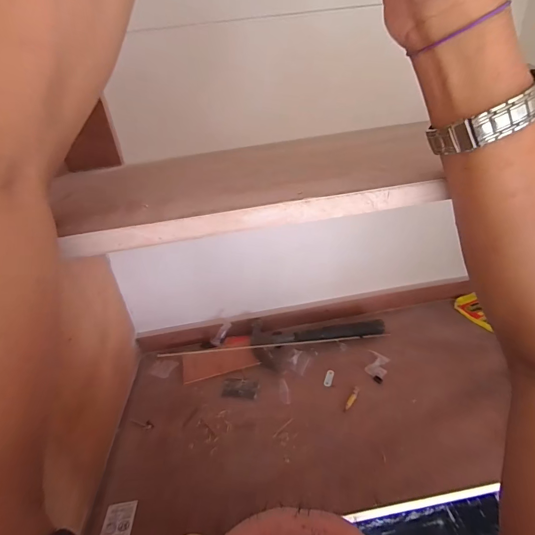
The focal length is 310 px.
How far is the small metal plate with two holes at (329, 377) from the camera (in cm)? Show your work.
Edge pixels: (331, 369), (326, 387)
Real span across the view ≈ 3.4 cm
Apparent span = √((331 − 326)² + (387 − 369)²) = 19 px
Distance = focal length × real span / apparent span = 310 × 3.4 / 19 = 55.5 cm
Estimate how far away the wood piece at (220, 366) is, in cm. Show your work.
Edge pixels: (182, 371), (258, 360)
Real span across the view ≈ 15.6 cm
Apparent span = √((258 − 182)² + (371 − 360)²) = 77 px
Distance = focal length × real span / apparent span = 310 × 15.6 / 77 = 62.8 cm
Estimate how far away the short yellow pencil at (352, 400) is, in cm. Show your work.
Edge pixels: (358, 388), (344, 410)
Real span across the view ≈ 4.5 cm
Apparent span = √((358 − 344)² + (410 − 388)²) = 26 px
Distance = focal length × real span / apparent span = 310 × 4.5 / 26 = 53.7 cm
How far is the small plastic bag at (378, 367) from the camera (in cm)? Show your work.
Edge pixels: (380, 354), (373, 379)
Real span across the view ≈ 5.0 cm
Apparent span = √((380 − 373)² + (379 − 354)²) = 26 px
Distance = focal length × real span / apparent span = 310 × 5.0 / 26 = 59.6 cm
